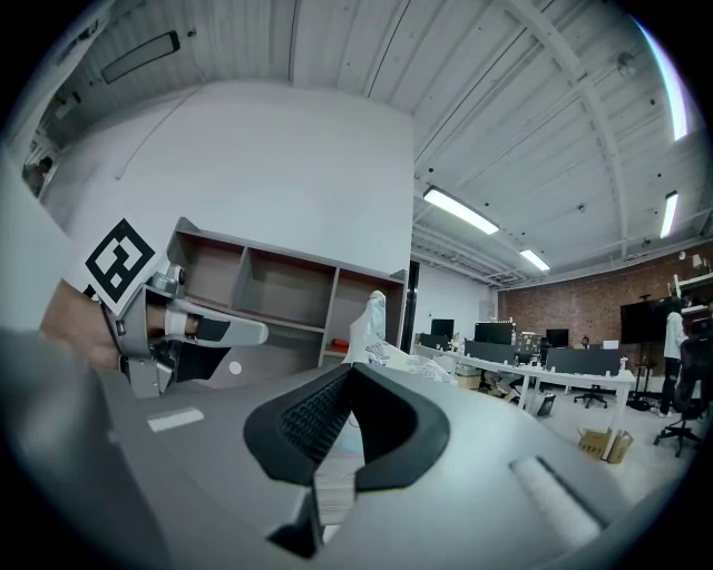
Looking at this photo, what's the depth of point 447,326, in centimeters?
Depth: 293.6 cm.
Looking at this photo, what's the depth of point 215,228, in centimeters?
Depth: 57.0 cm.
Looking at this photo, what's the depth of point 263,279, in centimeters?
Depth: 59.2 cm.
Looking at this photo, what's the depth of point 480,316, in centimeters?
Depth: 423.5 cm.
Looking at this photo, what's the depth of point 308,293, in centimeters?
Depth: 63.1 cm.
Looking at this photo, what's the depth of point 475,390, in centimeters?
Depth: 222.0 cm.
